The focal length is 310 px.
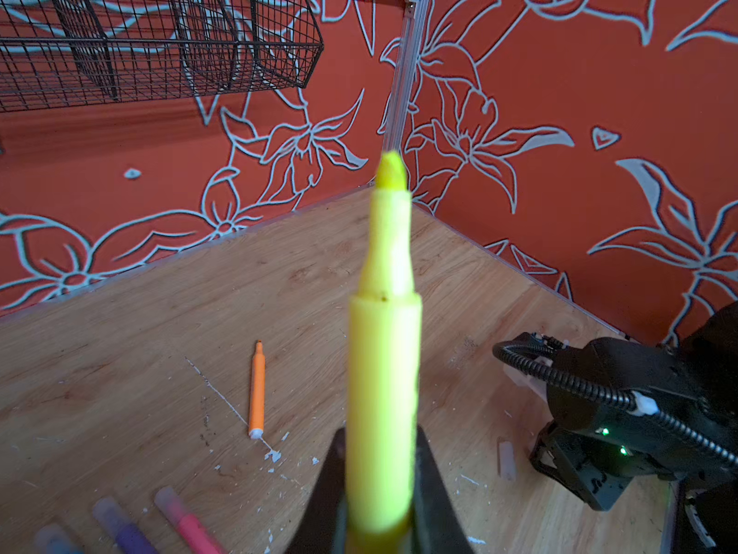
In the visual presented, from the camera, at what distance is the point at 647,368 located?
199 millimetres

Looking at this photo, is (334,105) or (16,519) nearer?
(16,519)

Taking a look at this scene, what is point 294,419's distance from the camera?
1.238 feet

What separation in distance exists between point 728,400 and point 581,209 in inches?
18.82

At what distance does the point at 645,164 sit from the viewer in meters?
0.503

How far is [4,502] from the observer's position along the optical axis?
0.962 ft

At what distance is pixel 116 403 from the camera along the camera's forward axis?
0.363 m

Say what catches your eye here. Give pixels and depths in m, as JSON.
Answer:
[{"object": "pink pen", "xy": [190, 522], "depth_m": 0.293}, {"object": "yellow pen", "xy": [384, 358], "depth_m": 0.059}, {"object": "orange pen", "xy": [257, 388], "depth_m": 0.384}]

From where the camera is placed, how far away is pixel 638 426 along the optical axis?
201 millimetres

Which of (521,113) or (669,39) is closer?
(669,39)

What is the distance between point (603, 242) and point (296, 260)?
0.583 meters

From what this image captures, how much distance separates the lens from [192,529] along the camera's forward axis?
289 mm

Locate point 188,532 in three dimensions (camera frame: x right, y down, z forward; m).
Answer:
(-0.162, 0.214, 0.288)

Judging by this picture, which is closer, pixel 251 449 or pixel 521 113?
pixel 251 449

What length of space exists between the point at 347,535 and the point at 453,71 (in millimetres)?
770

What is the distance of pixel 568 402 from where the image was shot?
0.230 m

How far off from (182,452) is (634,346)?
1.384ft

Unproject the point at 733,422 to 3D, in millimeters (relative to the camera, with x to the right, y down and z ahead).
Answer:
(218, 82, 186)
